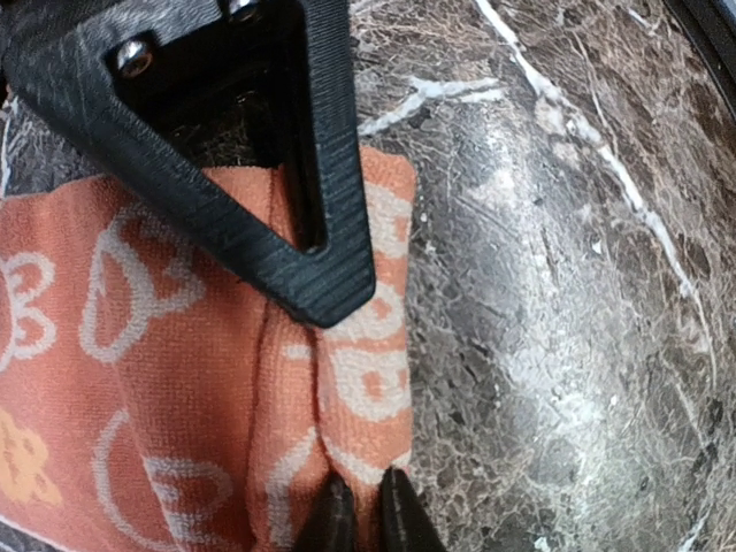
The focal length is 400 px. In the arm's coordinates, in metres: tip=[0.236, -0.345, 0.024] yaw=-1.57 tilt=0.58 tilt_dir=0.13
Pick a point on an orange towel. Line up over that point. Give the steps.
Orange towel: pixel (171, 380)
Going straight down, the gripper lands at: (367, 486)
Offset right in the picture ≈ -0.049 m
Offset up in the picture ≈ 0.028 m
Picture right, in the arm's axes = (cos(yaw), sin(yaw)) = (cos(-1.57), sin(-1.57)) = (0.001, -1.000)
Picture up, in the arm's axes = (-sin(yaw), cos(yaw)) = (1.000, 0.001)
Move = offset right · picture right + offset up · picture up = -0.049 · (0.001, -1.000) + 0.028 · (1.000, 0.001) = (0.028, 0.049) m
Target = tip + move = (0.236, -0.345) + (0.028, 0.049) = (0.264, -0.296) m
Length of the move = √(0.028² + 0.049²) = 0.056 m
Lined up before moving (within 0.02 m)? 0.056 ≥ 0.02, so no
